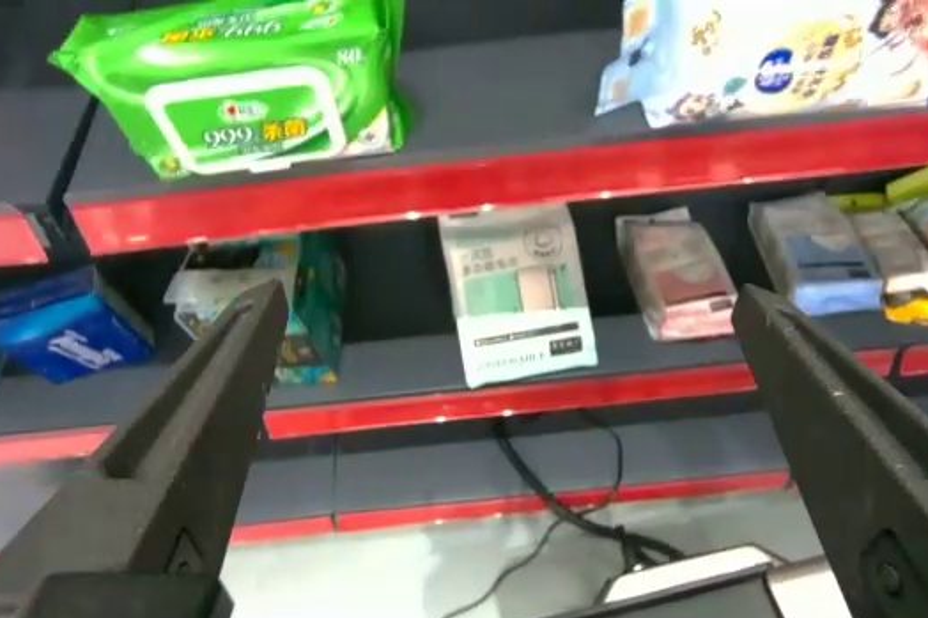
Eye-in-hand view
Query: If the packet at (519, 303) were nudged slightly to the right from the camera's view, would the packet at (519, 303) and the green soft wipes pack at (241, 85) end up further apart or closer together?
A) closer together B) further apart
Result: B
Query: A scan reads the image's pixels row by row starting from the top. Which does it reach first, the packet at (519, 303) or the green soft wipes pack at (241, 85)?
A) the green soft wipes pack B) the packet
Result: A
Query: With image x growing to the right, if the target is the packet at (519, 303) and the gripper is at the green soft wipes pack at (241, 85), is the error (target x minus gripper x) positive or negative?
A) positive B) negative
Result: A
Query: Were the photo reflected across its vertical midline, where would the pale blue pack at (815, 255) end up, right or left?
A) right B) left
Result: B
